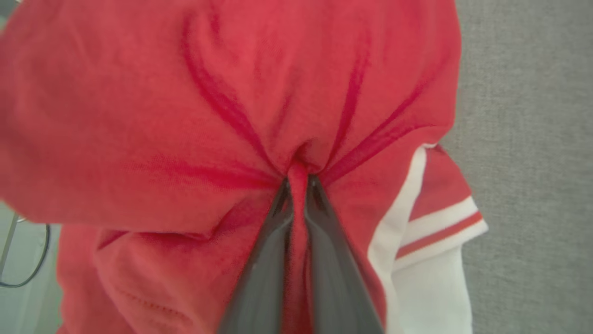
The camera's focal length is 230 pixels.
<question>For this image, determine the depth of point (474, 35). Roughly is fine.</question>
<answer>0.11 meters</answer>
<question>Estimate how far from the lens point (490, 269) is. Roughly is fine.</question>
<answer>0.10 meters</answer>
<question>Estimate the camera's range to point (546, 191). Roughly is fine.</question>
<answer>0.10 meters</answer>
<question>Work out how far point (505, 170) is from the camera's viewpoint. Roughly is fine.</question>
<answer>0.10 meters</answer>
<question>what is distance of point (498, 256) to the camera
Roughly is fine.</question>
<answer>0.10 meters</answer>
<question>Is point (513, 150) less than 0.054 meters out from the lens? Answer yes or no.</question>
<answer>no</answer>
